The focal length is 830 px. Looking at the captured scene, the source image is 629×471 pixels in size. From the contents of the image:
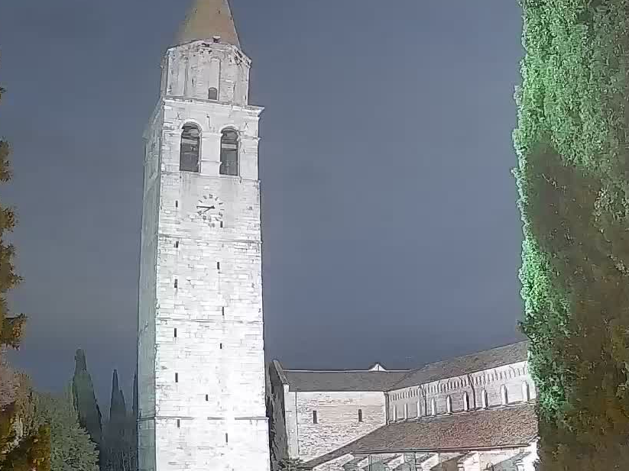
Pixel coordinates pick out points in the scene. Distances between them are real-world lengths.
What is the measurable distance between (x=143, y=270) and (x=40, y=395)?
19.7ft

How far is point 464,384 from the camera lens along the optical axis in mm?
34196

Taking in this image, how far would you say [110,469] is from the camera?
39956 millimetres

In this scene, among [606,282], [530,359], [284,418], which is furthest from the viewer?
[284,418]

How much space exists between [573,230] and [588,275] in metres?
0.26

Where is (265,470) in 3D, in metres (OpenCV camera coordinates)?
(-1.73, 8.62, 30.40)

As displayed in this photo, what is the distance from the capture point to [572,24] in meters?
4.52

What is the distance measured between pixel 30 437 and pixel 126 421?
131 ft

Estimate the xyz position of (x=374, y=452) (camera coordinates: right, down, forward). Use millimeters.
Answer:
(2481, 8937, 33661)

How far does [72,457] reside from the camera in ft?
113

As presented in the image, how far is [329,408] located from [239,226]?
481 inches

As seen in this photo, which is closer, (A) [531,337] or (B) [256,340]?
(A) [531,337]

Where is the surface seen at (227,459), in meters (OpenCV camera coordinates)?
(-3.05, 8.06, 30.07)

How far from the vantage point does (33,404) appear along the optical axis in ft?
34.5

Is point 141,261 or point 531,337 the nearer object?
point 531,337

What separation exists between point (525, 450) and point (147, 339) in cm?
1515

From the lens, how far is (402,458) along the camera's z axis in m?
30.3

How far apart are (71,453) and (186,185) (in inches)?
472

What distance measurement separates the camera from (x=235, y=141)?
109 feet

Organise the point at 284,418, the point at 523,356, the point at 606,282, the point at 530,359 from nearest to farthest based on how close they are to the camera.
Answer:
1. the point at 606,282
2. the point at 530,359
3. the point at 523,356
4. the point at 284,418

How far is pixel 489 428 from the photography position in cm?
2855

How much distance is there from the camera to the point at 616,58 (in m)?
4.16

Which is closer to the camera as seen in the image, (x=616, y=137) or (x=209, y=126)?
(x=616, y=137)
